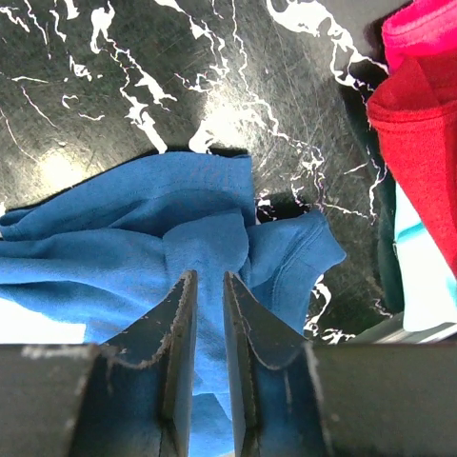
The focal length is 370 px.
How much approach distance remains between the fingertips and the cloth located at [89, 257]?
Something like 1.7 in.
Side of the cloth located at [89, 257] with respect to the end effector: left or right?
Left for the cloth located at [89, 257].
